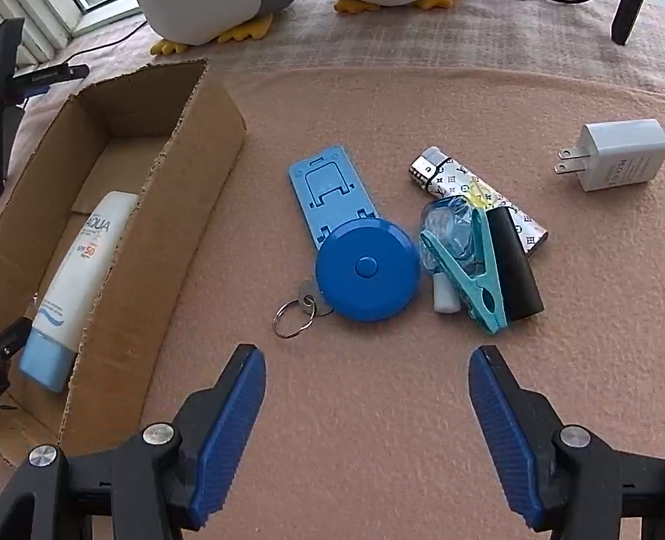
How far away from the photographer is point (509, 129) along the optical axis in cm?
22.3

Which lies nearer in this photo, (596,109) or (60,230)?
(596,109)

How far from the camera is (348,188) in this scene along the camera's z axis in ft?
0.758

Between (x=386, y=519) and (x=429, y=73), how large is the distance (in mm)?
268

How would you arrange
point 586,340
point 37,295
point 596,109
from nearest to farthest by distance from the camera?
point 586,340, point 596,109, point 37,295

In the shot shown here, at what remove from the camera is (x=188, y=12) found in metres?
0.324

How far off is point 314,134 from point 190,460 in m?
0.229

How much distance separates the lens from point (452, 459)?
0.165 m

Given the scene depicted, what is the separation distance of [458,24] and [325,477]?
32.3 cm

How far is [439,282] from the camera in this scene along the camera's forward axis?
188 mm

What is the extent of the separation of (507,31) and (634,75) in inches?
4.08

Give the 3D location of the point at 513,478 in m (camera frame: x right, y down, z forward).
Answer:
(0.036, 0.044, 0.073)

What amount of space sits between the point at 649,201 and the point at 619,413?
117mm

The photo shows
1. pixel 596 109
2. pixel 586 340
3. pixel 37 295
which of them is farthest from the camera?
pixel 37 295

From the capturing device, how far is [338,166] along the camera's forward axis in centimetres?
24.0

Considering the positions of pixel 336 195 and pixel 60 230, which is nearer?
pixel 336 195

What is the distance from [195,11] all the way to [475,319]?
356 millimetres

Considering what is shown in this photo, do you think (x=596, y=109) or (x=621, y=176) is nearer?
(x=621, y=176)

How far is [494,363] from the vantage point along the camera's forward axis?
0.100 m

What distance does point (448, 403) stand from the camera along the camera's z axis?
0.176 m

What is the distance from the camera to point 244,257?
0.785ft

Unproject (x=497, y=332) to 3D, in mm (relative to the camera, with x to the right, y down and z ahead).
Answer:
(75, 30, 181)

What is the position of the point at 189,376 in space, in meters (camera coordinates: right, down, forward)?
(-0.080, 0.059, 0.218)
